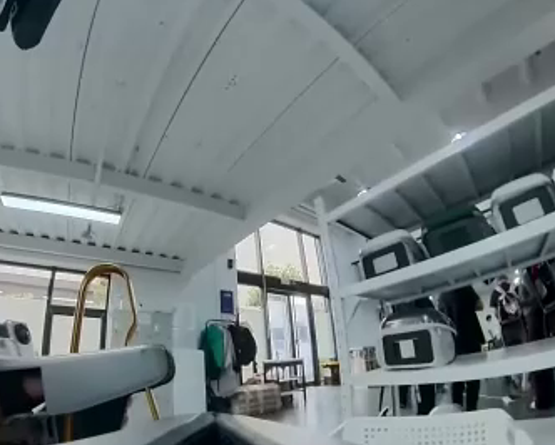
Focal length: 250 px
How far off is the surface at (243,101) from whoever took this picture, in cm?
I'd estimate 184.6 cm.
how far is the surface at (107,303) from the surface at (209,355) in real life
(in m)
Roughly 1.834 m.
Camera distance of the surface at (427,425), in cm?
Around 42.8 cm.
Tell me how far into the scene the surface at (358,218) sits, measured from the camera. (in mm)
Roughly 1458 mm from the viewpoint.
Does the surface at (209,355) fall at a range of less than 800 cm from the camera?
Yes.
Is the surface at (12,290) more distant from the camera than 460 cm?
No.
